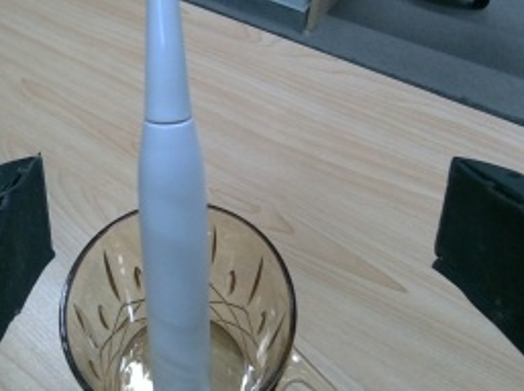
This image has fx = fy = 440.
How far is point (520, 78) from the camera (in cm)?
131.9
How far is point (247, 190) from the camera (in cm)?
30.1
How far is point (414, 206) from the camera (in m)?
0.295
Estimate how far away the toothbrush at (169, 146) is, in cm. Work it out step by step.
Real size ≈ 1.9 cm
Endpoints: (142, 147), (199, 145)
Apparent size = √((199 − 142)² + (147 − 145)²) = 57 px
Depth = focal length × real size ÷ apparent size = 440 × 1.9 ÷ 57 = 14.7 cm
